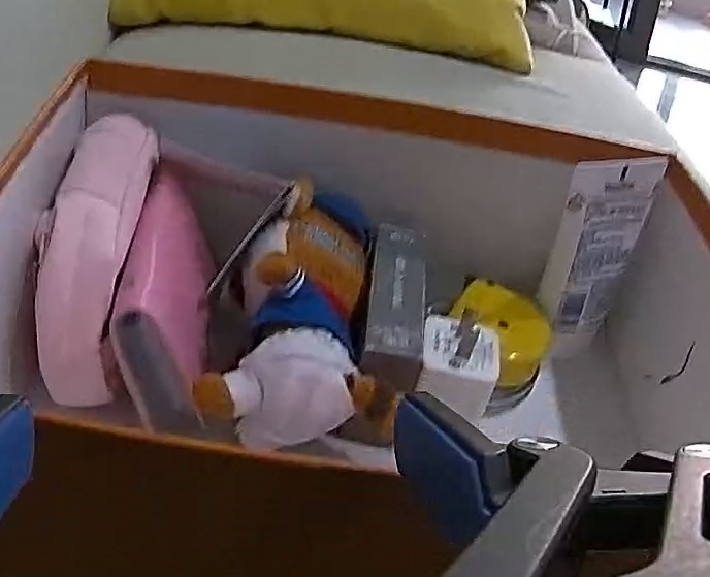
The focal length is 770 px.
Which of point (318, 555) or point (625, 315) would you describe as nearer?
point (318, 555)

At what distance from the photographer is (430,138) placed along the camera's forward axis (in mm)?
348

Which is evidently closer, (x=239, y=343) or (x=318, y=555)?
(x=318, y=555)

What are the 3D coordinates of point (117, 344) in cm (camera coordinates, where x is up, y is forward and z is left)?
(-2.1, 27.1, 8.5)

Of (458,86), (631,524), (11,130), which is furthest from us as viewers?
(458,86)

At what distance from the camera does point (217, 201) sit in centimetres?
33.6

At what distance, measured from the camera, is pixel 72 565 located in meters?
0.19

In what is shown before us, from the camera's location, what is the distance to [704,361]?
310 millimetres

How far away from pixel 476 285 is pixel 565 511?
0.29 meters

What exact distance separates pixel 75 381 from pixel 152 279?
0.05 meters

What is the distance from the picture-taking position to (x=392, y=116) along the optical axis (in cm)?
34.2

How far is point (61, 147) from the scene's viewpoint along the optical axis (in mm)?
296

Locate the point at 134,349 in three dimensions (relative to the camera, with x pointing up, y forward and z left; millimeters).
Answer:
(-22, 270, 78)

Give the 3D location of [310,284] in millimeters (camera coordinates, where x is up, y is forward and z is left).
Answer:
(2, 310, 18)

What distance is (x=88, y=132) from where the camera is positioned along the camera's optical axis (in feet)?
1.04

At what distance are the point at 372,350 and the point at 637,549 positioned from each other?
0.20m

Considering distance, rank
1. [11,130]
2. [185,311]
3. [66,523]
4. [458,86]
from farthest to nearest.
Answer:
[458,86], [11,130], [185,311], [66,523]

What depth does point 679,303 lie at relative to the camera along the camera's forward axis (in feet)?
1.11

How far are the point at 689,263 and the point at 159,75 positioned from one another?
25.3 centimetres

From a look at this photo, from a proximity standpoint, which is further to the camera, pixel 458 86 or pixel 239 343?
pixel 458 86

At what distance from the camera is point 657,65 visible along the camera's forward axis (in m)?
2.64

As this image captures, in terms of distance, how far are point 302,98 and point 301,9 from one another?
0.44 metres

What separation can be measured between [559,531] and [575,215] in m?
0.30
